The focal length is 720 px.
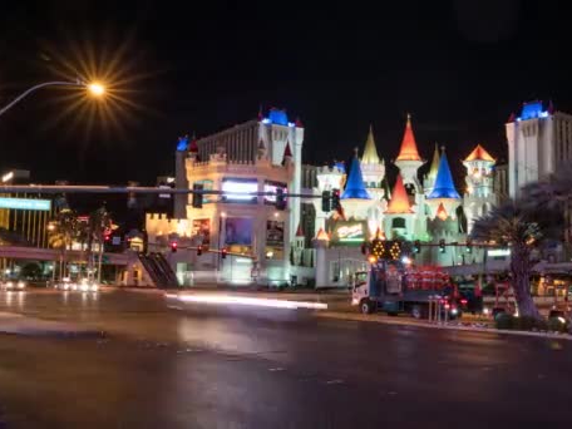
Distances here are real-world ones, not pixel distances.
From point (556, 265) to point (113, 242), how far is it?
4950cm

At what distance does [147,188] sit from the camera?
1001 inches

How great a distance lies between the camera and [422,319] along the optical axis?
3093 centimetres

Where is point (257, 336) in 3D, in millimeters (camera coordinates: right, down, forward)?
(-783, 3409, 20007)

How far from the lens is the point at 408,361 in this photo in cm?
1472

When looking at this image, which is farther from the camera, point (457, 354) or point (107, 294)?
point (107, 294)

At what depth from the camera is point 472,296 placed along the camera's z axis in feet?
116

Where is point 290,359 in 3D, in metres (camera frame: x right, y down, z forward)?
(0.09, 3.00, 14.81)

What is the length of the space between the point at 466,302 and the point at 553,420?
80.8 ft

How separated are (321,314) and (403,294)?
154 inches

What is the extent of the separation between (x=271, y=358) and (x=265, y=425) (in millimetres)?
6705

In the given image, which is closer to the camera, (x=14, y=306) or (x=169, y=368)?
(x=169, y=368)

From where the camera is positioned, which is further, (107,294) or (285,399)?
(107,294)

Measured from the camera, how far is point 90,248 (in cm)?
7856

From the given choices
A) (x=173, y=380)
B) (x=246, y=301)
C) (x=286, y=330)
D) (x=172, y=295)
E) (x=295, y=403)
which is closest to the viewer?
(x=295, y=403)

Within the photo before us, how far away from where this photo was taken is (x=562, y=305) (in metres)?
39.3

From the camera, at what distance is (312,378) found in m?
12.1

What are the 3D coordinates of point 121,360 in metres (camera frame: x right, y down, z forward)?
(-3.24, 2.87, 14.23)

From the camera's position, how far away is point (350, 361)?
14.6 meters

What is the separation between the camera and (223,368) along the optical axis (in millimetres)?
13258

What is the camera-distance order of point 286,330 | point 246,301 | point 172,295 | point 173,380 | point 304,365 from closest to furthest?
point 173,380, point 304,365, point 286,330, point 246,301, point 172,295

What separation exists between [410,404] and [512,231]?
63.0 feet

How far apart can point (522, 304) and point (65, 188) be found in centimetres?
1706
